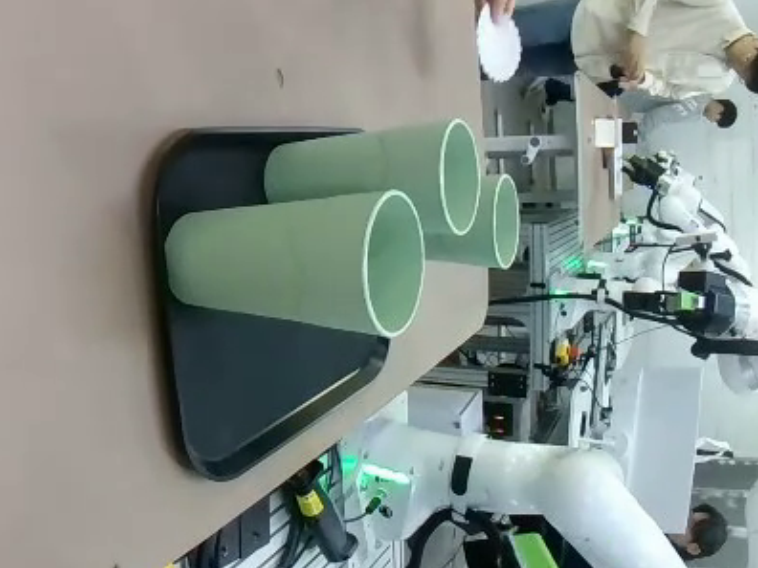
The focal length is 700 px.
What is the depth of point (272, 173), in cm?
54.6
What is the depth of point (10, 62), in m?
0.338
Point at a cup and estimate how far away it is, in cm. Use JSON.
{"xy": [431, 163], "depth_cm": 46.9}
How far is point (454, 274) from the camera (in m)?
0.973
